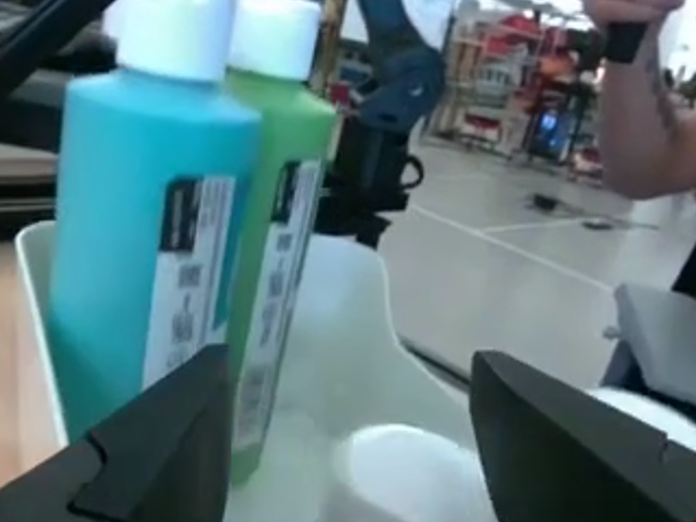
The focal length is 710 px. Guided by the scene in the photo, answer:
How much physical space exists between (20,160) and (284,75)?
0.44 m

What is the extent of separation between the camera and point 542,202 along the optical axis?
4896mm

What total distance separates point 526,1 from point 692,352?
4.45 metres

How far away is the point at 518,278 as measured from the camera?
3443 mm

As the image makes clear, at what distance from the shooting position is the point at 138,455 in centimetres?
6.9

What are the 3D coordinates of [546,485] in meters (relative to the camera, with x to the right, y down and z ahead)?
(0.023, 0.026, 0.084)

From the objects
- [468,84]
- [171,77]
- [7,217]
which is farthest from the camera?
[468,84]

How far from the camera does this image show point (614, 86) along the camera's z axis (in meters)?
0.76

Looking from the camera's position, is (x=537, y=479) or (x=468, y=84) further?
(x=468, y=84)

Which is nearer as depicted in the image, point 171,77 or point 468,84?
point 171,77

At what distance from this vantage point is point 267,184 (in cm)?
19.6

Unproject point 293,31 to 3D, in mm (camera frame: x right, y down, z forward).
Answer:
(-16, -66, 201)

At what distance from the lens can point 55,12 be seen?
38.4 cm

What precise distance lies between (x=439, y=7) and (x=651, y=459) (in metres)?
5.03

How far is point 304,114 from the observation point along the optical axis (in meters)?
0.20

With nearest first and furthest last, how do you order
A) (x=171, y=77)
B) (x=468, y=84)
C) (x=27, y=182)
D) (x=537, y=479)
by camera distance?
(x=537, y=479)
(x=171, y=77)
(x=27, y=182)
(x=468, y=84)

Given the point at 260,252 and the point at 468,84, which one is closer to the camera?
the point at 260,252

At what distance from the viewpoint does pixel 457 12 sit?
187.42 inches

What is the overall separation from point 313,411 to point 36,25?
26.4 cm

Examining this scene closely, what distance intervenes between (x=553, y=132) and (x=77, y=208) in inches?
198.12

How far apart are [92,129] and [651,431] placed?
13.0 centimetres

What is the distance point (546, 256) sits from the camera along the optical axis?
3905 millimetres

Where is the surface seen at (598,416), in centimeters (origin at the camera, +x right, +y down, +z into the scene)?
(2.8, 1.8, 8.3)
